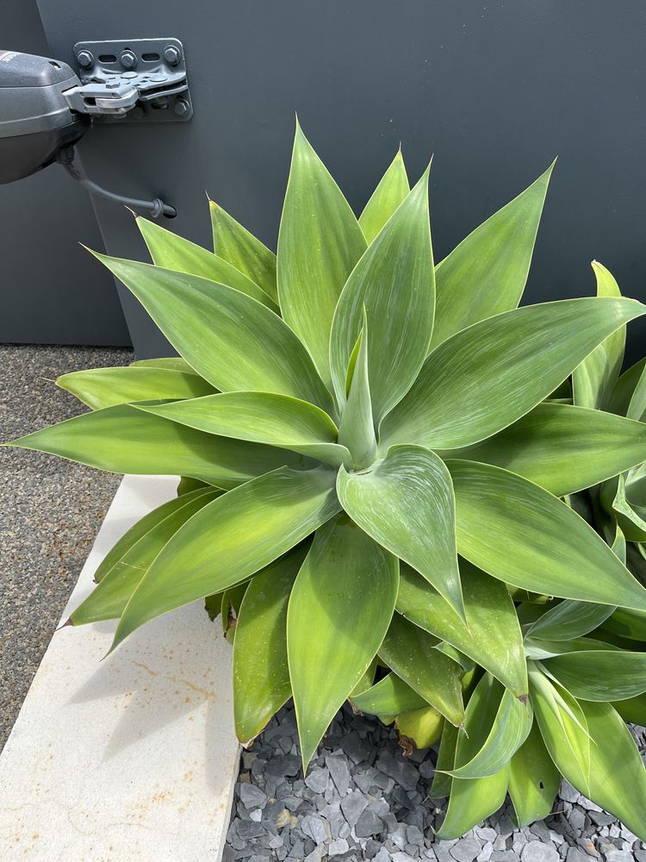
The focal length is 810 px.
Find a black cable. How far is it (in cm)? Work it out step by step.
Position in the image: (111, 196)
Opposite edges: (56, 159), (174, 217)
Size in pixels = sqrt((174 - 56)**2 + (217 - 159)**2) = 131 px
Real size ~ 19.3 cm
Depth = focal length * real size / size in pixels = 810 * 19.3 / 131 = 119.3 cm
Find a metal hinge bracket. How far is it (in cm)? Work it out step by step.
Position in the image: (131, 81)
Opposite edges: (67, 90), (188, 84)
Size in pixels = sqrt((188 - 67)**2 + (90 - 84)**2) = 121 px
Real size ~ 16.6 cm
Depth = focal length * real size / size in pixels = 810 * 16.6 / 121 = 111.1 cm
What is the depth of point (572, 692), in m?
0.97
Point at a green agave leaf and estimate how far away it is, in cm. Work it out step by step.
Position in the image: (314, 252)
Opposite edges: (296, 123), (327, 384)
Size in pixels = sqrt((327 - 296)**2 + (384 - 123)**2) = 263 px
Real size ~ 30.0 cm
Depth = focal length * real size / size in pixels = 810 * 30.0 / 263 = 92.4 cm
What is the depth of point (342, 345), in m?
0.89
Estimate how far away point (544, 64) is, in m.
1.08
